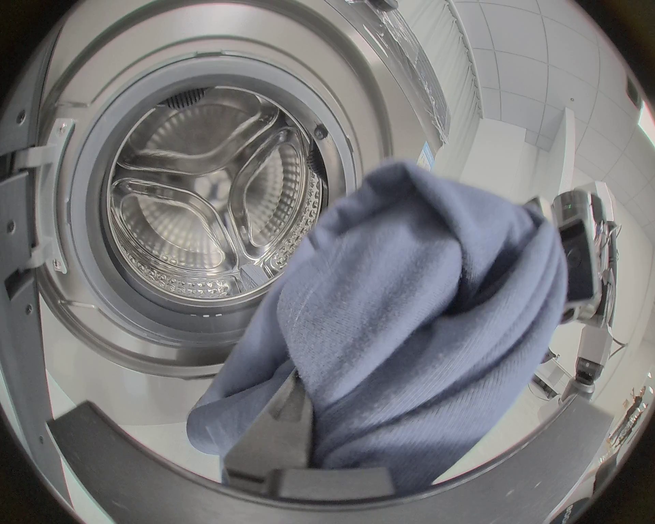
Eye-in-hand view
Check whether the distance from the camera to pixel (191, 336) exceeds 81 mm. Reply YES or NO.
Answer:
YES
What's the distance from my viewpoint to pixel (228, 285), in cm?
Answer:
44.5
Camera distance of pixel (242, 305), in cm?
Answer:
27.7
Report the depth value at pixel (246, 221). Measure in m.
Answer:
0.446
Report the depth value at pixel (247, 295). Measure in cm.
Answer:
29.4
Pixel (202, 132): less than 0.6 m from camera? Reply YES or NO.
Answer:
YES
